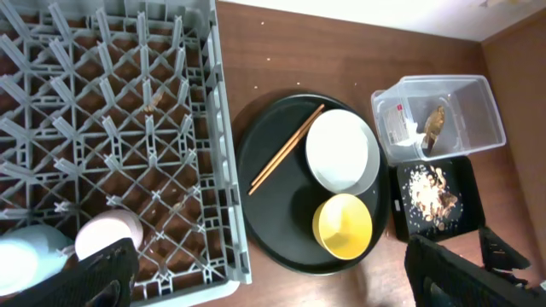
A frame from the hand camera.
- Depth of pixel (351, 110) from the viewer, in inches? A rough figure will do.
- approximately 24 inches
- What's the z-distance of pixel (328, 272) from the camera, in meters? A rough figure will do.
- approximately 0.51 meters
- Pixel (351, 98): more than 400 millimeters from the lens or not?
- yes
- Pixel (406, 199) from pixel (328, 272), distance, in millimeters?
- approximately 276 millimeters
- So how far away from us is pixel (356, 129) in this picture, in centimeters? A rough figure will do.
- approximately 63 centimeters
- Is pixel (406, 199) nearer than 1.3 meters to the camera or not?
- yes
